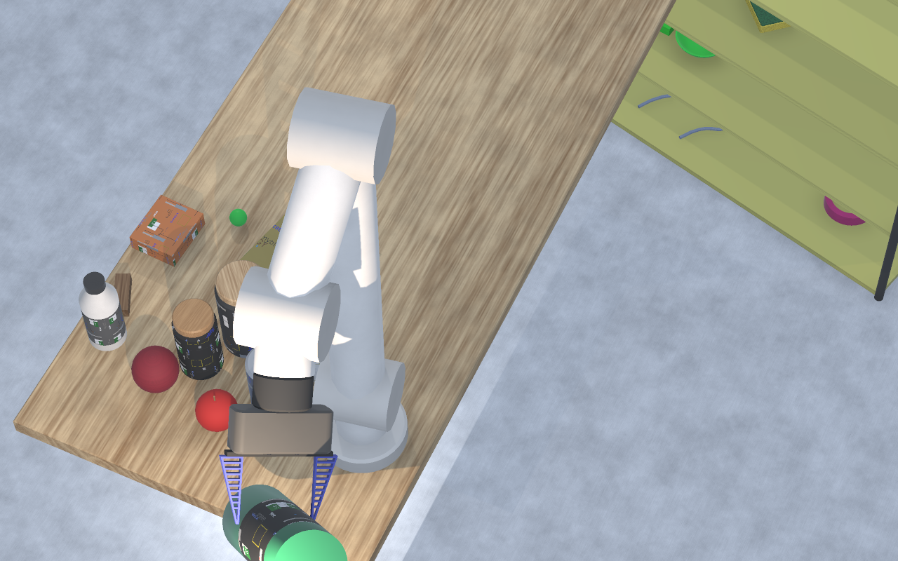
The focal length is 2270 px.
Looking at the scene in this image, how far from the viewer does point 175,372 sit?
10.388 feet

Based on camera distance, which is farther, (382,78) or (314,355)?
(382,78)

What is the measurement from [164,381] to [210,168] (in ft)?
1.326

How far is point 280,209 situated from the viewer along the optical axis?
3.370m

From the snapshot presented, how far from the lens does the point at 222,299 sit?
10.222 feet

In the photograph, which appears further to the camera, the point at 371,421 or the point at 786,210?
the point at 786,210

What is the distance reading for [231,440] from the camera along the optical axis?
2668mm

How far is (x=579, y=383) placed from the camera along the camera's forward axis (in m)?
4.155

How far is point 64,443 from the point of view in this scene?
3.158 metres

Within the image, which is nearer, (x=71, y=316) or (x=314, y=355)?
(x=314, y=355)

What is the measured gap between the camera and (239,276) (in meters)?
3.125

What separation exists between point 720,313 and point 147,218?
1319 millimetres

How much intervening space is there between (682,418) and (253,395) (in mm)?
1583

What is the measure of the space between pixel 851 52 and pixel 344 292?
136.1 cm

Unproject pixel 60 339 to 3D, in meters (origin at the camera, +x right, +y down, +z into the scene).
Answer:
(-0.722, 0.109, 4.224)

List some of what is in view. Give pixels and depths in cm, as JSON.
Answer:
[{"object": "ball", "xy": [155, 369], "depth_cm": 314.6}, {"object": "bottle", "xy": [102, 313], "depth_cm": 315.6}]

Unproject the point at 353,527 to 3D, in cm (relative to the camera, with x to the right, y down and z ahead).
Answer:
(-13.0, 33.5, 307.5)

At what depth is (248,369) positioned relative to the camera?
3074mm
